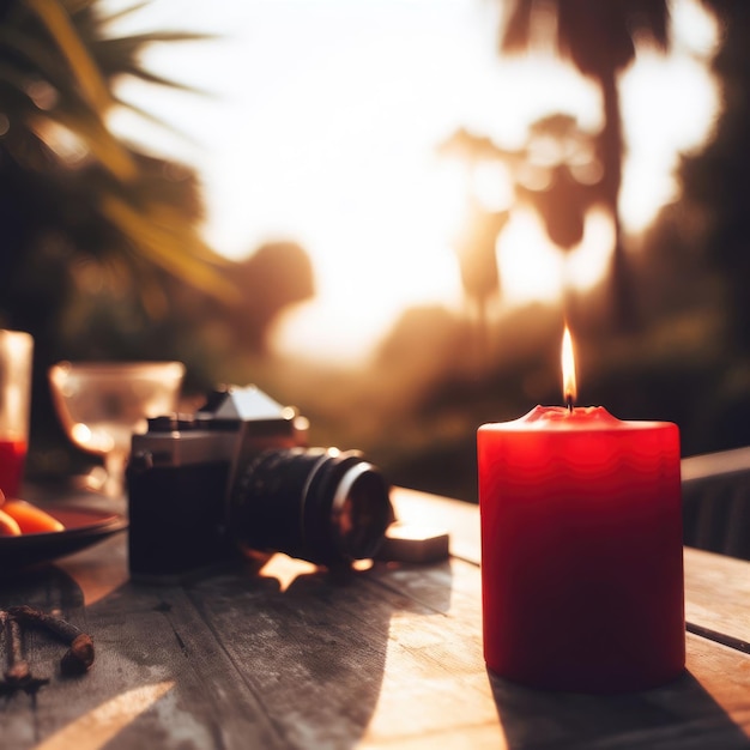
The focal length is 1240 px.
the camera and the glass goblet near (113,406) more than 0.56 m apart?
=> yes
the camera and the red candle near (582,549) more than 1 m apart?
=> no
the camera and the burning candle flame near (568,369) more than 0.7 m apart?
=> no
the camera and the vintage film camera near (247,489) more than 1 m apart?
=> no
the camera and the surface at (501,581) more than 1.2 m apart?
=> no
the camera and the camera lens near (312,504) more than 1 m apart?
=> no
